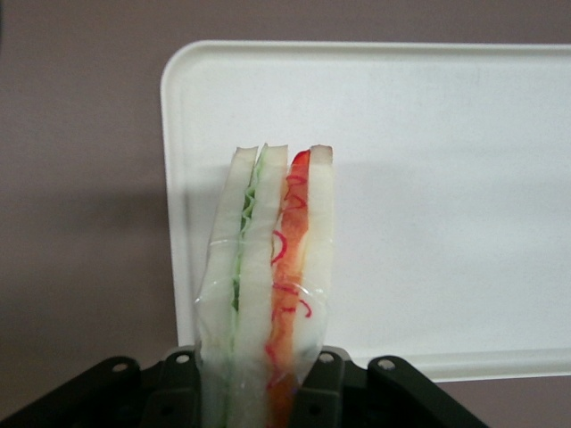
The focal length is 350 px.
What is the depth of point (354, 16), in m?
0.249
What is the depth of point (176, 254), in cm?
26.7
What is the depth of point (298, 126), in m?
0.258
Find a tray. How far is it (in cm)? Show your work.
Location: (449, 135)
Edges: (365, 44), (365, 362)
Size in pixels = 362 - 44 = 318 px
Real size ≈ 25.3 cm
Depth = focal length * real size / size in pixels = 350 * 25.3 / 318 = 27.8 cm
